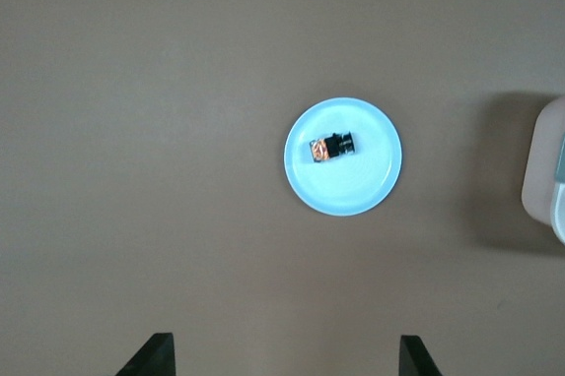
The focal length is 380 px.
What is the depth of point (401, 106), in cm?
60.6
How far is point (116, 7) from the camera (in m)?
0.60
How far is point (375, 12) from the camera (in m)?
0.58
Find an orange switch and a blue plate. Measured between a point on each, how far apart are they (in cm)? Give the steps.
Orange switch: pixel (329, 149), depth ≈ 59.0 cm
Blue plate: pixel (371, 183), depth ≈ 62.0 cm
Difference across the image ≈ 8.5 cm
Depth difference = 62.0 − 59.0 = 3.0 cm
Total distance = √(difference across the image² + depth difference²) = √(8.5² + 3.0²) = 9.0 cm
